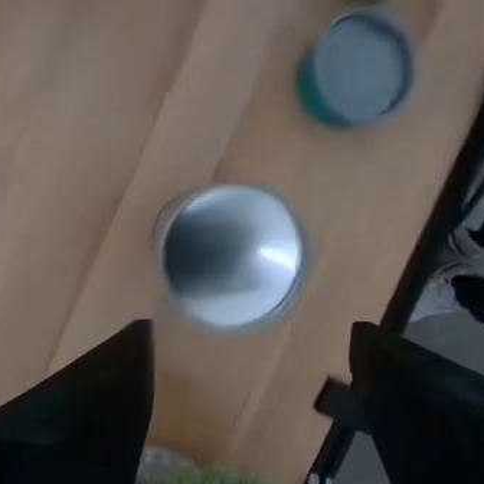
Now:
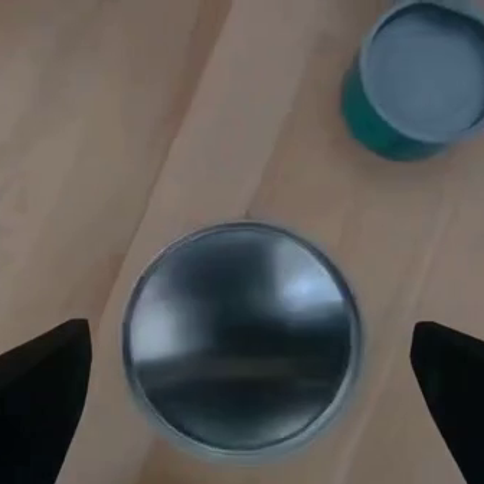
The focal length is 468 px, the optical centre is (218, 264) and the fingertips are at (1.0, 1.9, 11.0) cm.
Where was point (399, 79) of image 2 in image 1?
[340, 71]
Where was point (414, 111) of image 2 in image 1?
[348, 97]
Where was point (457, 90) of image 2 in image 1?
[379, 82]
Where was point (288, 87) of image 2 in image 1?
[256, 65]
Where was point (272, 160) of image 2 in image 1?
[241, 123]
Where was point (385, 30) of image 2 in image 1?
[334, 31]
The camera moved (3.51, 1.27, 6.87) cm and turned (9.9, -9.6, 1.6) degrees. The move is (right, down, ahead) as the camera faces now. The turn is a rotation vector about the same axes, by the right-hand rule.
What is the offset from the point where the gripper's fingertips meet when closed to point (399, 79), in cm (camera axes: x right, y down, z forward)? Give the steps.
Match in image 1: (340, 71)
Lens distortion: small
Corrected for the turn = (340, 71) rotated by (-9.9, 9.6, -1.6) degrees = (414, 148)
Disparity in y = 148 − 79 = 69 px
Pixels from centre = 148 − 264 = -116 px
Depth = (focal length × move down − pixels from centre × move ahead) ÷ disparity = (468 × 1.27 − (-116) × 6.87) ÷ 69 = (594.36 − (-796.92)) ÷ 69 = 1391.28 ÷ 69 = 20.2 cm
Right of the camera = (x − centre x) × depth ÷ focal length = (399 − 218) × 20.2 ÷ 468 = 7.8 cm
Down from the camera = (y − centre y) × depth ÷ focal length = (79 − 264) × 20.2 ÷ 468 = -8.0 cm
Offset = (right, down, depth) − fingertips = (7.8, -8.0, 20.2) − (1.0, 1.9, 11.0) = (6.8, -9.9, 9.2) cm
Between the fingers? no
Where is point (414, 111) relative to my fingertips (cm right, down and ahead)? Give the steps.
Match in image 1: (348, 97)
Lens distortion: small
Corrected for the turn = (348, 97) rotated by (-9.9, 9.6, -1.6) degrees = (425, 172)
Disparity in y = 172 − 111 = 61 px
Pixels from centre = 172 − 264 = -92 px
Depth = (focal length × move down − pixels from centre × move ahead) ÷ disparity = (468 × 1.27 − (-92) × 6.87) ÷ 61 = (594.36 − (-632.04)) ÷ 61 = 1226.4 ÷ 61 = 20.1 cm
Right of the camera = (x − centre x) × depth ÷ focal length = (414 − 218) × 20.1 ÷ 468 = 8.4 cm
Down from the camera = (y − centre y) × depth ÷ focal length = (111 − 264) × 20.1 ÷ 468 = -6.6 cm
Offset = (right, down, depth) − fingertips = (8.4, -6.6, 20.1) − (1.0, 1.9, 11.0) = (7.4, -8.5, 9.1) cm
Between the fingers? no
